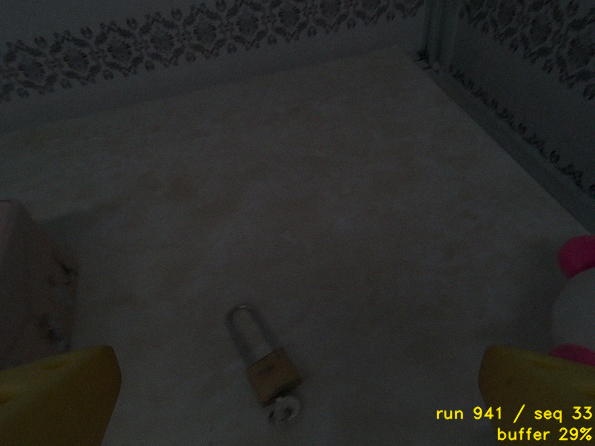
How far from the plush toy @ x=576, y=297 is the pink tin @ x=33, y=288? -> 34.7 centimetres.
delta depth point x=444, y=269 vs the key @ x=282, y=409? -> 5.6 centimetres.
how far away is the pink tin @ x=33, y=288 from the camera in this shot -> 25.6 centimetres.
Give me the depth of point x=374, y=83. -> 49.4 centimetres.
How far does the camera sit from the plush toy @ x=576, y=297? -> 20.1 centimetres.
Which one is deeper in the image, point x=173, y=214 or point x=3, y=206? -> Point x=173, y=214.
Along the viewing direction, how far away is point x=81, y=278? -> 32.6 centimetres.
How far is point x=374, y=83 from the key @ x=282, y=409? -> 42.2 centimetres.
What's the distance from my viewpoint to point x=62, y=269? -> 30.6 centimetres.
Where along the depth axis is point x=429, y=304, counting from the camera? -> 27.1 centimetres.
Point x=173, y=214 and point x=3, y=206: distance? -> 13.6 centimetres.
